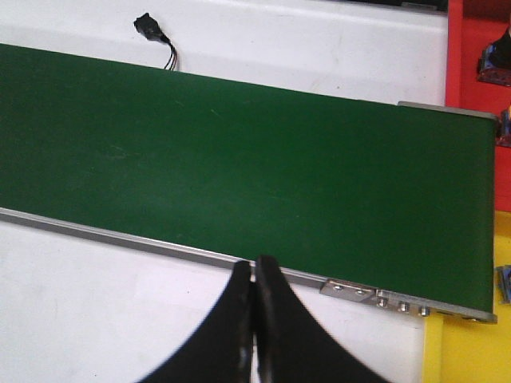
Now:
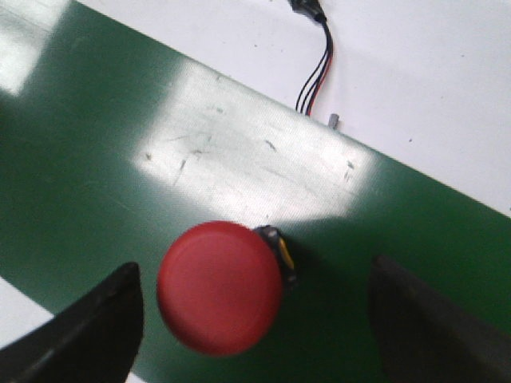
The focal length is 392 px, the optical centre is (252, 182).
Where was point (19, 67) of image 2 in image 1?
out of view
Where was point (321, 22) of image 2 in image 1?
[166, 42]
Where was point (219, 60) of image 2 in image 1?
hidden
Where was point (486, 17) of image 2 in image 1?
[260, 19]
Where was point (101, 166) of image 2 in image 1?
[36, 125]
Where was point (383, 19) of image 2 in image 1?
[203, 33]
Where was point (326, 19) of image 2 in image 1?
[169, 40]
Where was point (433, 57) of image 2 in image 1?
[236, 46]
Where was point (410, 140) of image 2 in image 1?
hidden
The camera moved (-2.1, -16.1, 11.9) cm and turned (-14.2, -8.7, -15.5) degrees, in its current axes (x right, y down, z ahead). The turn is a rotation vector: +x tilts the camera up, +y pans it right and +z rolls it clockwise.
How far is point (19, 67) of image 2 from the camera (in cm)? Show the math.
Same point in image 1: out of view, so can't triangulate
Depth by eye ≈ 22.4 cm
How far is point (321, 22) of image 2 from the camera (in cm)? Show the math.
Same point in image 1: (166, 42)
Lens distortion: small
With the camera's turn undone = (166, 42) rotated by (14.2, 8.7, 15.5) degrees = (278, -89)
Shift in y = -89 - 22 = -111 px
Pixels from centre = -89 - 182 = -271 px
Depth = (focal length * move down - pixels from centre * move ahead) / shift = (392 * (-16.1) - (-271) * 11.9) / (-111) = (-6311.2 - (-3224.9)) / (-111) = -3086.3 / (-111) = 27.8 cm
